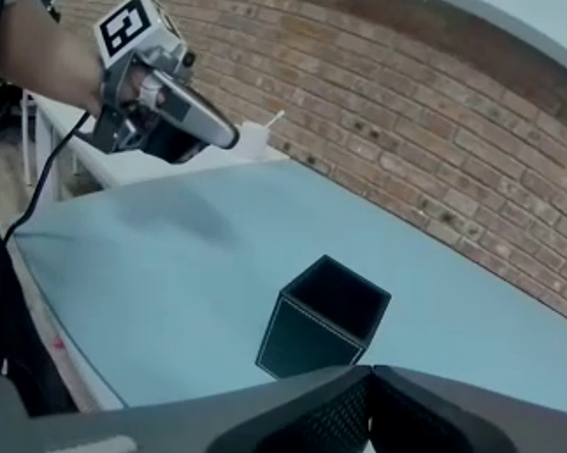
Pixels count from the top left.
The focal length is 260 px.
Of the point at (290, 174) and the point at (165, 346), which has the smaller depth? Answer in a sentence.
=> That's the point at (165, 346).
What depth does the camera see the point at (130, 192) at (cm)? Answer in a sentence.
=> It's 47.9cm away.
Is the point at (390, 151) farther from the camera than the point at (509, 378), or is it the other way around? Tell me briefly.
=> The point at (390, 151), by depth.
Of the point at (318, 137) and the point at (237, 318), which is a longer way from the camera? Answer in a sentence.
=> The point at (318, 137), it's more distant.
